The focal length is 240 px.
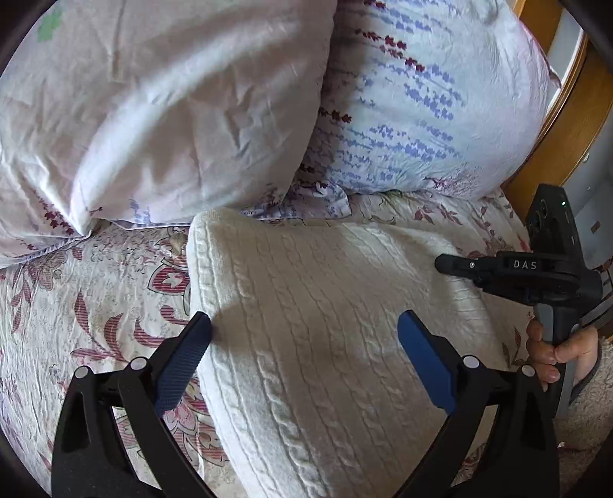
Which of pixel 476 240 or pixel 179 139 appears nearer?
pixel 179 139

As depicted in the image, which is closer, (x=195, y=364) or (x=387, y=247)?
(x=195, y=364)

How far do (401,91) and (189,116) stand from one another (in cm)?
13.0

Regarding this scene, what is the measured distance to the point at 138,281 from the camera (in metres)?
0.146

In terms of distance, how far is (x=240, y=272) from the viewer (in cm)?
12.5

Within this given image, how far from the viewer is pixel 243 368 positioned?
3.66 inches

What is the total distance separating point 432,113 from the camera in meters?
0.131

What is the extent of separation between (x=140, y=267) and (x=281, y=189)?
0.130m

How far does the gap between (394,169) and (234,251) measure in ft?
0.462

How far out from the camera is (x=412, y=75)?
11.1 centimetres

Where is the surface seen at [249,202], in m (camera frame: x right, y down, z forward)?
(-0.041, -0.036, 0.168)

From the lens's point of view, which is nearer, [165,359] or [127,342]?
[165,359]

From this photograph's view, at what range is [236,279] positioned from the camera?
0.122 metres

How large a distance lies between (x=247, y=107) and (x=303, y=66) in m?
0.046

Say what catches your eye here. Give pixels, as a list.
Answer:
- floral bedspread (96,291)
- cream cable-knit sweater (318,314)
- wooden headboard (556,126)

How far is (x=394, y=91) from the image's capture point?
12.2 centimetres

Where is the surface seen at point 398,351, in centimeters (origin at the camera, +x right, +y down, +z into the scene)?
(5.3, 5.8, 11.9)

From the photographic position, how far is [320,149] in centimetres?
18.0
